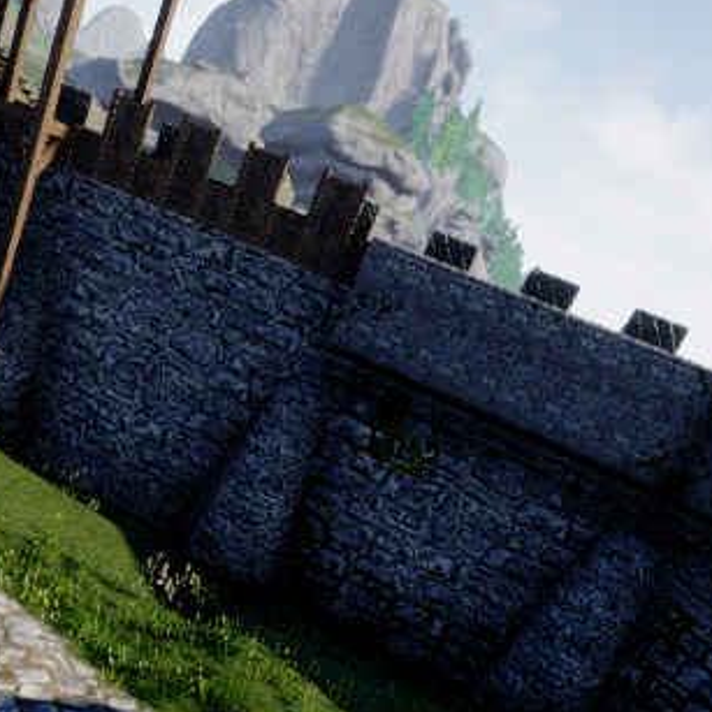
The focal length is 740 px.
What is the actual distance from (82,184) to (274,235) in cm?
566

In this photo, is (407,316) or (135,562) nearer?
(135,562)

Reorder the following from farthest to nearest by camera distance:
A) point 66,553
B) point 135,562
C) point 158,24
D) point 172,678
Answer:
point 158,24, point 135,562, point 66,553, point 172,678

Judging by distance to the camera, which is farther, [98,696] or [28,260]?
[28,260]

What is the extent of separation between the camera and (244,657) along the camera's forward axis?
11526mm

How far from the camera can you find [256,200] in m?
18.9

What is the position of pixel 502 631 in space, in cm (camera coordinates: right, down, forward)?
(350, 667, 1753)

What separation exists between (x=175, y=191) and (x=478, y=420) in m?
9.52

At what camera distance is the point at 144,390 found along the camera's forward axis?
1972cm

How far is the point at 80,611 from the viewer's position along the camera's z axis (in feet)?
35.1

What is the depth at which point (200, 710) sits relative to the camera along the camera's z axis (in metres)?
8.77

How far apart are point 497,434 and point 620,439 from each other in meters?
2.51

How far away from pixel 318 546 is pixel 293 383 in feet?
13.8

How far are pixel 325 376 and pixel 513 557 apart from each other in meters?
6.25

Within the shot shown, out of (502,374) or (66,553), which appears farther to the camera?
(502,374)

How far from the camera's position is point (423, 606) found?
17970 mm

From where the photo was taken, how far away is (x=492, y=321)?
17.2m

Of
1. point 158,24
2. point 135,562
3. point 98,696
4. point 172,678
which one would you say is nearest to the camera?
point 98,696

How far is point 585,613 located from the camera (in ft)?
52.3

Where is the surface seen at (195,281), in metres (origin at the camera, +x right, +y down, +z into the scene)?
(-4.18, -1.83, 19.37)

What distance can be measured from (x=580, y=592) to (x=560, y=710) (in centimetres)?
258

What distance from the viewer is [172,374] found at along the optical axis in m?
19.5

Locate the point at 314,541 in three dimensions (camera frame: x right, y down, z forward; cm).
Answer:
(-110, 480, 1863)
